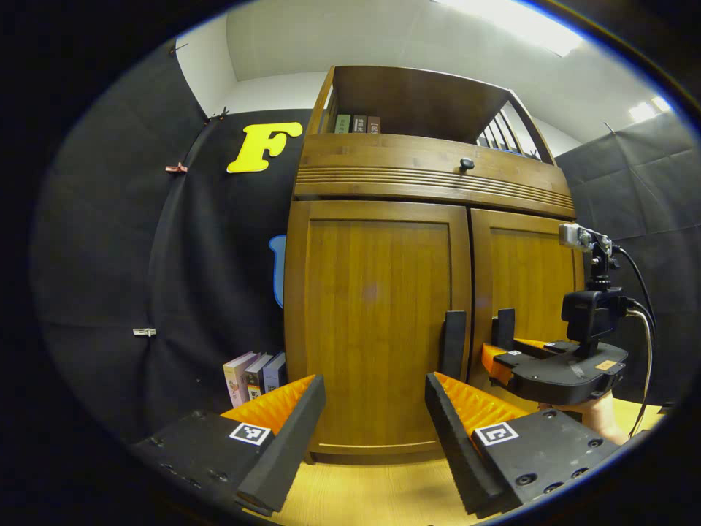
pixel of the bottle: not found
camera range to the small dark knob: 0.326m
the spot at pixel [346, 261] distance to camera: 0.334m
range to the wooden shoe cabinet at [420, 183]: 0.345m
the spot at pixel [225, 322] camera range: 0.726m
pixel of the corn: not found
